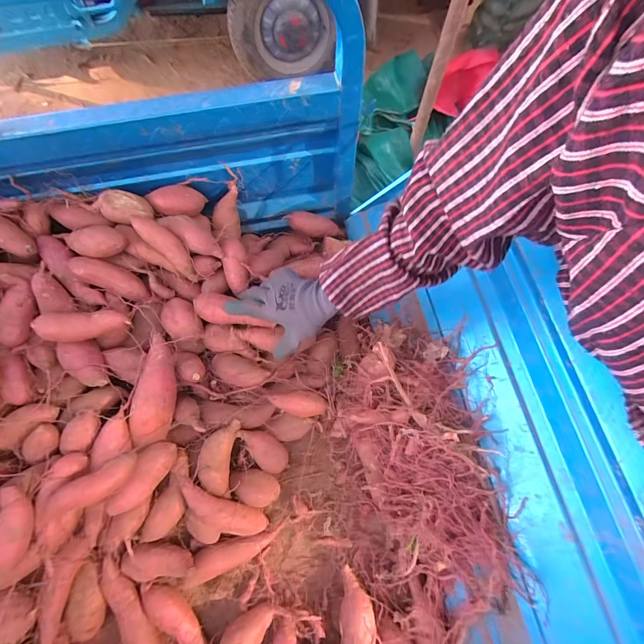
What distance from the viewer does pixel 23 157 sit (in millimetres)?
443

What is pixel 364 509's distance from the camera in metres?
0.524

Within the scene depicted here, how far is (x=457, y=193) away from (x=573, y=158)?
120 millimetres

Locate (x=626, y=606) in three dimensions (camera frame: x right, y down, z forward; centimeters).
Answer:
(32.7, 30.6, 36.0)

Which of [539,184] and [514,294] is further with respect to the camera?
[514,294]

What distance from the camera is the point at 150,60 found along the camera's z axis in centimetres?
176.3

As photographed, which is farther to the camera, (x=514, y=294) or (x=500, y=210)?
(x=514, y=294)

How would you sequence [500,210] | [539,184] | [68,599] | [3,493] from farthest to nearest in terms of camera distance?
[68,599]
[3,493]
[500,210]
[539,184]

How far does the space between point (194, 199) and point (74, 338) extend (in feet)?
0.910

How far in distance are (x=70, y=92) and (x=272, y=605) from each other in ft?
7.563

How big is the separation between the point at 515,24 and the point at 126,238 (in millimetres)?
2046

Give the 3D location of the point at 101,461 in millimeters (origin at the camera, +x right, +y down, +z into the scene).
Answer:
(-296, 188, 451)

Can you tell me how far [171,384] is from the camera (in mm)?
488

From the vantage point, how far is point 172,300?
53.7 cm

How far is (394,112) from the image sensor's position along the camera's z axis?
1.537m

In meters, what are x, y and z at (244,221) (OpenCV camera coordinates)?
(-0.153, -0.199, 0.660)

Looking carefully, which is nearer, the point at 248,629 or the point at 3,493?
the point at 3,493

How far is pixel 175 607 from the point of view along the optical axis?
46.6cm

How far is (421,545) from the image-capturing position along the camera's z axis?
1.478 feet

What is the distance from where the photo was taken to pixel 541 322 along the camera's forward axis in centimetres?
44.0

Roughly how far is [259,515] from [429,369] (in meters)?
0.338

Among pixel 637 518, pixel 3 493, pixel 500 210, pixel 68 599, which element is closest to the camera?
pixel 500 210

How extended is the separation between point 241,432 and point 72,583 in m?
0.289
